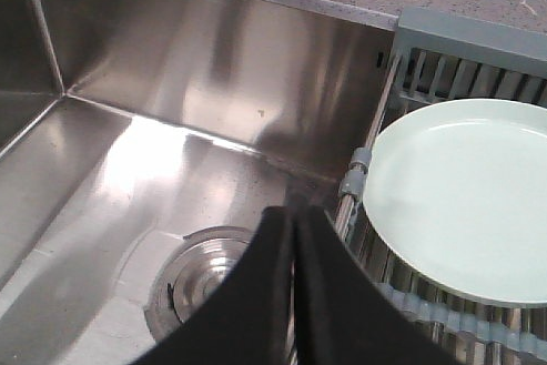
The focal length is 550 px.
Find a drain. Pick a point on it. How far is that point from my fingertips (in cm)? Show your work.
Where the fingertips would meet: at (297, 243), depth ≈ 12.0 cm
Drain: at (210, 253), depth ≈ 52.4 cm
Ahead = object depth - fingertip depth = 52.4 - 12.0 = 40.4 cm
Right of the fingertips ≈ -8.3 cm
Down from the fingertips ≈ 11.1 cm
Distance = √(ahead² + right² + down²) = √(40.4² + (-8.3)² + 11.1²) = 42.7 cm
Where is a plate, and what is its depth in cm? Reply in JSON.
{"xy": [503, 199], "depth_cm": 39.7}
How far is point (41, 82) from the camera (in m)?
0.620
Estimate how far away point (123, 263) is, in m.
0.514
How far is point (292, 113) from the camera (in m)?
0.577
